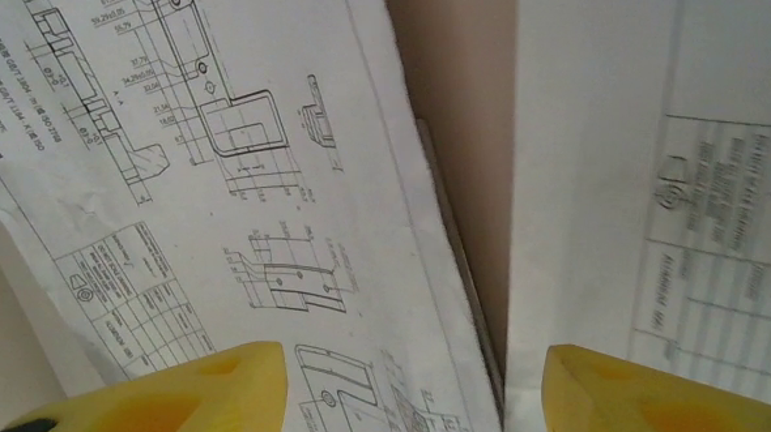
For the fingertips to be even with the sheet seen at 211,182, the arm must advance 11.8 centimetres.
In the left-right direction, the sheet seen at 211,182 is displaced from the claw by 8.3 centimetres left.
